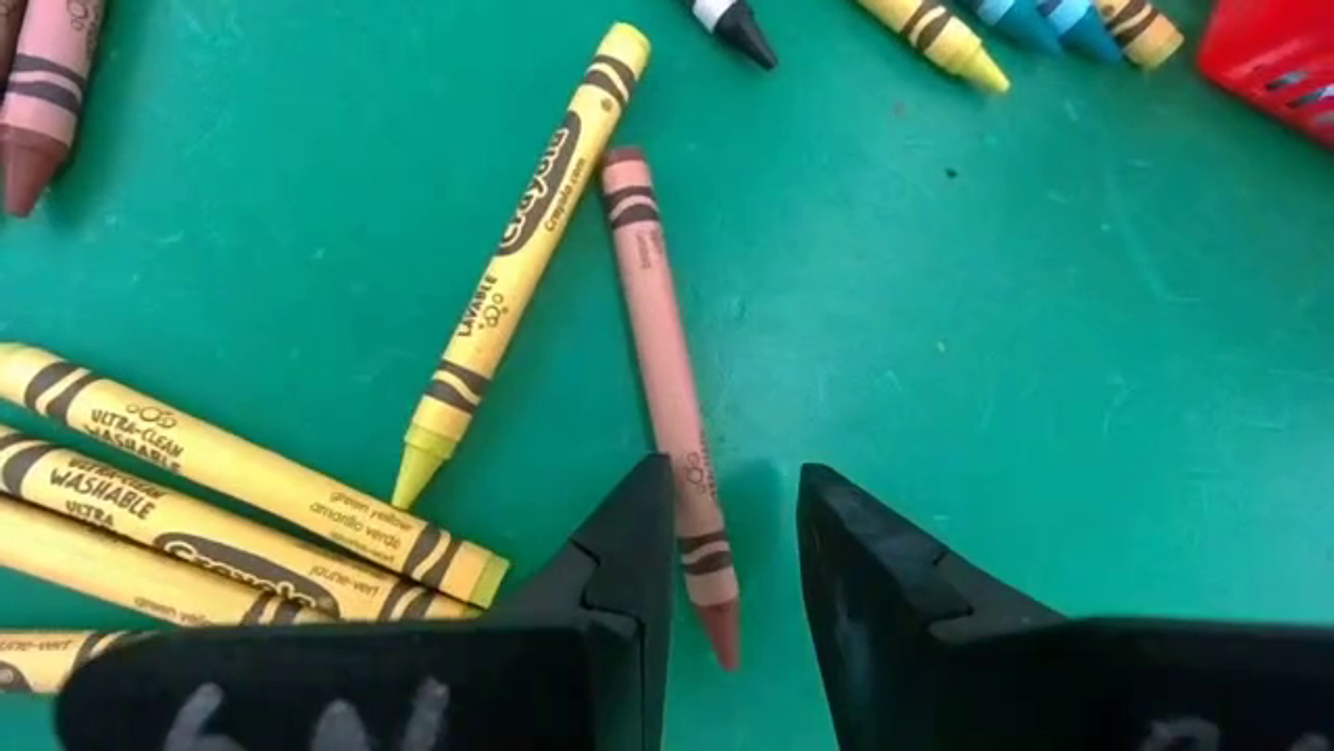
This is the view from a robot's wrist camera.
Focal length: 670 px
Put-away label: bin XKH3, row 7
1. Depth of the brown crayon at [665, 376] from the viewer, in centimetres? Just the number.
11.6
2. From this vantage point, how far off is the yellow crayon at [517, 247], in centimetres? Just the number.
11.2
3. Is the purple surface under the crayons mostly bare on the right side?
Mostly bare, but it's green, not purple.
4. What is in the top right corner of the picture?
A red object with slots in it
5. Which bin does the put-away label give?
The label gives bin XKH3.
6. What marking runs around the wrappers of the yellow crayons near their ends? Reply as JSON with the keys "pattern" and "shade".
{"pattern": "wavy stripes", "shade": "dark"}
